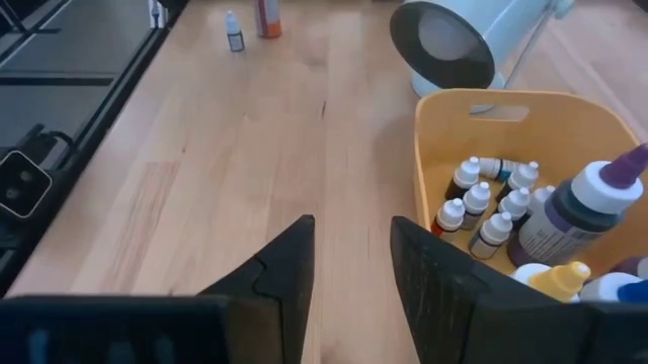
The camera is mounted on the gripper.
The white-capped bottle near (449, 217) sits 14 centimetres from the gripper's fingertips.
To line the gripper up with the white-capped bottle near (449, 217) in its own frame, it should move 7 centimetres to the right and 5 centimetres down.
